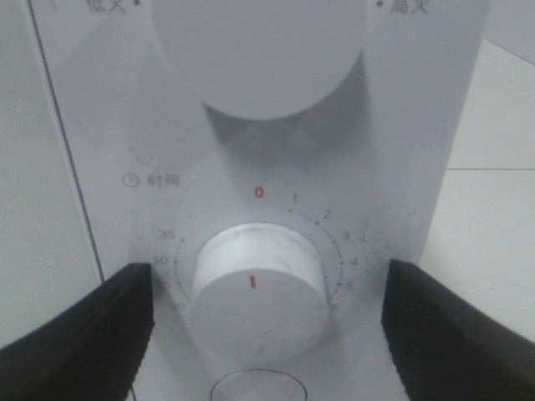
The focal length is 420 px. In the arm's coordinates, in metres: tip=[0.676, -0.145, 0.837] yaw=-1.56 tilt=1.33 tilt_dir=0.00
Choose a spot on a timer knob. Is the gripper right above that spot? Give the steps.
Timer knob: pixel (257, 292)
Going straight down, the gripper lands at: (267, 291)
Gap right in the image ≈ -0.003 m
Gap up in the image ≈ -0.008 m
Image right, in the arm's axes = (cos(yaw), sin(yaw)) = (cos(-1.56), sin(-1.56)) = (0.011, -1.000)
Image up, in the arm's axes = (-sin(yaw), cos(yaw)) = (1.000, 0.011)
Move = gap right × image right + gap up × image up = -0.003 × (0.011, -1.000) + (-0.008) × (1.000, 0.011) = (-0.008, 0.003) m
New position = tip + move = (0.676, -0.145) + (-0.008, 0.003) = (0.668, -0.142) m
Length of the move = √((-0.008)² + 0.003²) = 0.009 m
Lined up (within 0.02 m)? 0.009 < 0.02, so yes
